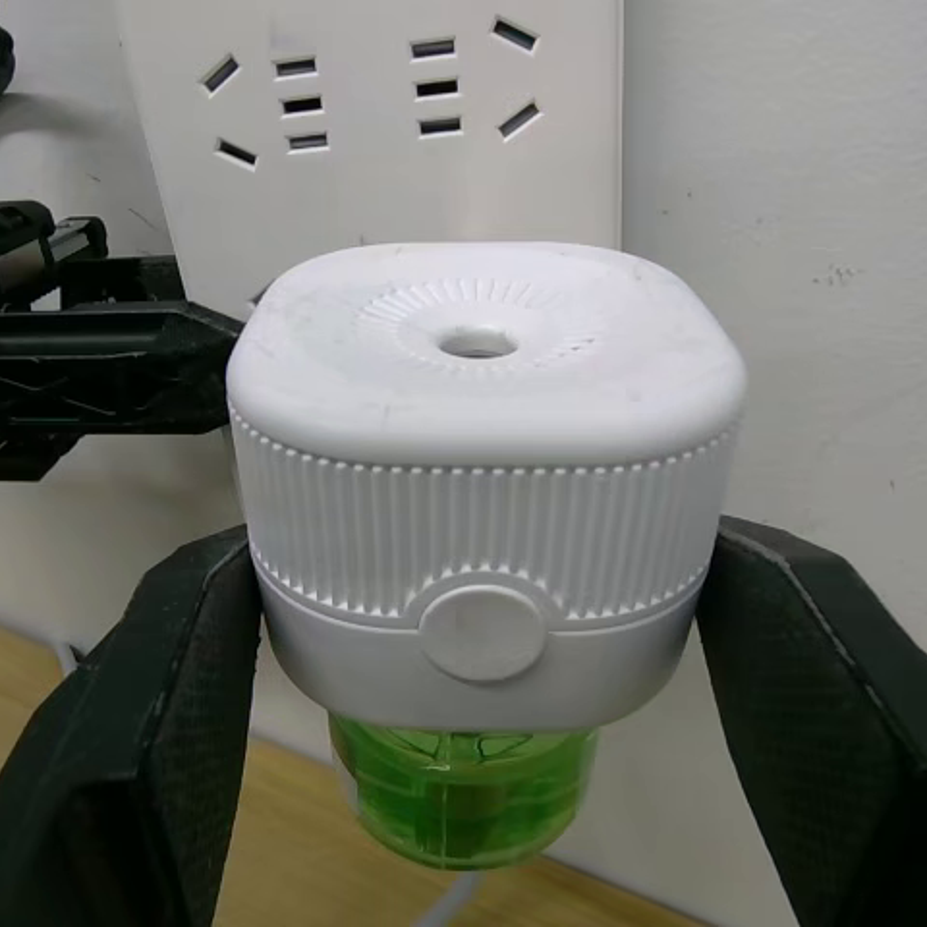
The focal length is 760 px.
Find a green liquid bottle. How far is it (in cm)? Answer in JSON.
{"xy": [470, 792], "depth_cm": 10.1}
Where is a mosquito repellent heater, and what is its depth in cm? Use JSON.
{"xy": [485, 466], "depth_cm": 7.2}
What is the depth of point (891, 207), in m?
0.15
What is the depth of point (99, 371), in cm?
15.6
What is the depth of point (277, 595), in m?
0.09
